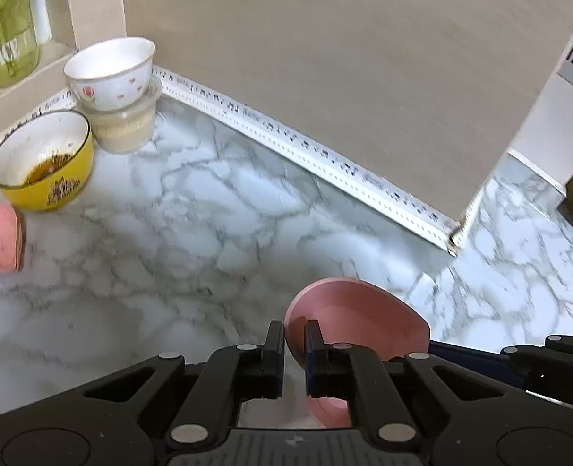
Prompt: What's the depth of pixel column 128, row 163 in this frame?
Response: 41.0cm

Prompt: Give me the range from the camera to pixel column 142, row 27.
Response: 38.1cm

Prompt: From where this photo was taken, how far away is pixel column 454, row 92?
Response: 23.2cm

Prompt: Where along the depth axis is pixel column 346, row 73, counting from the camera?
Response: 27.9cm

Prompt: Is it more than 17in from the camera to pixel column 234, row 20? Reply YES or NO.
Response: NO

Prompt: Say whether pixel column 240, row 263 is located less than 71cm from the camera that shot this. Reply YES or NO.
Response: YES

